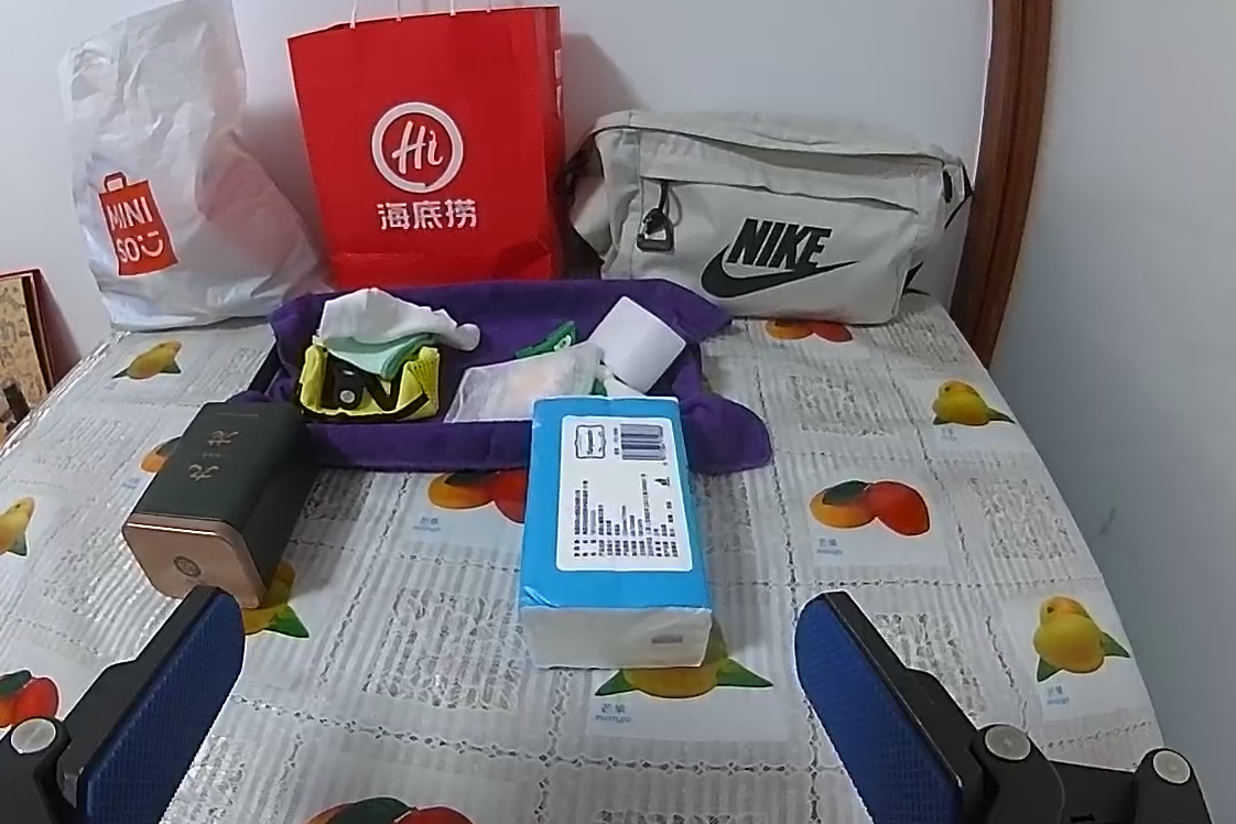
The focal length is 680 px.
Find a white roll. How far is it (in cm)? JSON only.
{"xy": [643, 340], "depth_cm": 46.7}
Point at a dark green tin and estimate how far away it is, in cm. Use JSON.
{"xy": [214, 507], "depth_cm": 34.5}
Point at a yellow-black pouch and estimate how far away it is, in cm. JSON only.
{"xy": [372, 388], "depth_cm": 49.5}
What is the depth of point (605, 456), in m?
0.367
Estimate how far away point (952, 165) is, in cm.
55.9
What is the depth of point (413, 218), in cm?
61.2
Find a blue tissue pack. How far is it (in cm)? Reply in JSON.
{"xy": [610, 522], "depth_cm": 32.8}
